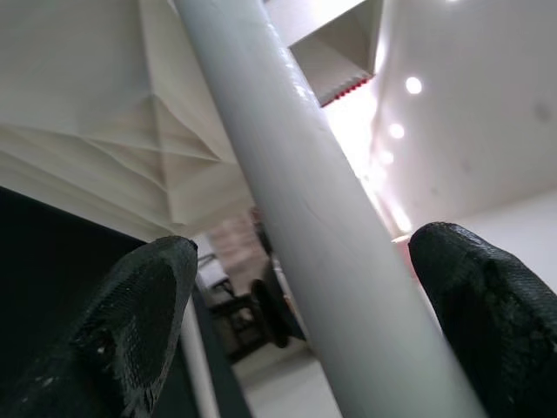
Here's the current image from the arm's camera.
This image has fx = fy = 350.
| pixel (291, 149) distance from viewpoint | 8.3 cm |
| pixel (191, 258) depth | 9.8 cm |
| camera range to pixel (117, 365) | 6.0 cm |
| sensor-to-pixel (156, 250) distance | 8.3 cm |
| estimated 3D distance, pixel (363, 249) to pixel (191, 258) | 4.8 cm |
